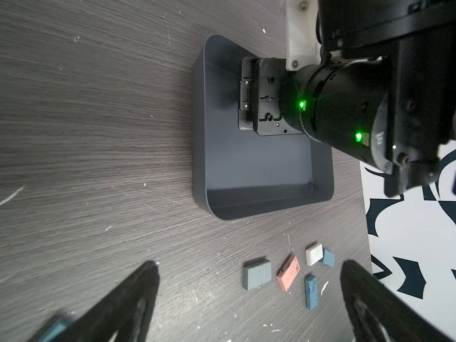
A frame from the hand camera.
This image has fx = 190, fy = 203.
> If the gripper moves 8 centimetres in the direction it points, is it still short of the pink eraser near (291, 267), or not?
Yes
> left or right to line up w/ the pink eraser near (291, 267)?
Right
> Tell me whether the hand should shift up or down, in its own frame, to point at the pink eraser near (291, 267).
Down
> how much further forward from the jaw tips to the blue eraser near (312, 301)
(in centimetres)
13.5 centimetres
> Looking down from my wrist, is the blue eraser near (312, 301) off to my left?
No
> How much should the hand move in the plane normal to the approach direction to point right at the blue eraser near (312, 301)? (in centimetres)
Right by 11.6 centimetres, down by 26.3 centimetres
